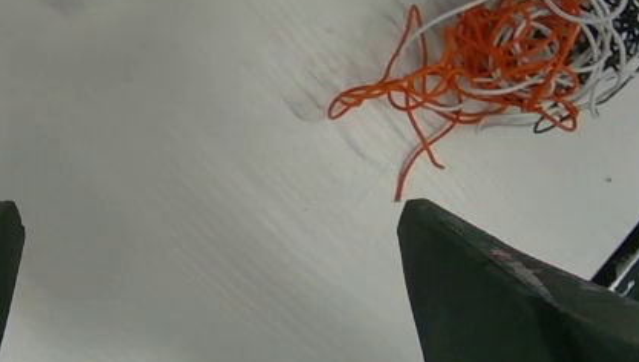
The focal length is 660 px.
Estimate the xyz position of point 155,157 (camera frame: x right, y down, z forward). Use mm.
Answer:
(-73, -10, 287)

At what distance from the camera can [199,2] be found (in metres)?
0.287

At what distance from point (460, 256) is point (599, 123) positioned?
0.885ft

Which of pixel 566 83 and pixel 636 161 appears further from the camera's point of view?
pixel 636 161

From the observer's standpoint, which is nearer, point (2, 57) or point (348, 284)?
point (2, 57)

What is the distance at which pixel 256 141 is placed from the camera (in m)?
0.301

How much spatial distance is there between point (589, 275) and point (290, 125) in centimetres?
17.5

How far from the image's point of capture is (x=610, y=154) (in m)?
0.361

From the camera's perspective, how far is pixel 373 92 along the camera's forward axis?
0.315m

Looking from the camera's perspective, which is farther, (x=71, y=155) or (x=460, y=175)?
(x=460, y=175)

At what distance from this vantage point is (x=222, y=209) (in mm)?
299

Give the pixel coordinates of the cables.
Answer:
[538,40]

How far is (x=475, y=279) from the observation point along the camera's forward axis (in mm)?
111

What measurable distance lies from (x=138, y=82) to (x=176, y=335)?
114 millimetres

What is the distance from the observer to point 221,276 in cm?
30.1

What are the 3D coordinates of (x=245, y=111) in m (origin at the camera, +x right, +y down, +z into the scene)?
(-0.034, -0.032, 0.298)

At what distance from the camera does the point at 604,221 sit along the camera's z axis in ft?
1.192

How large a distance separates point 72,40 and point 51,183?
62 mm
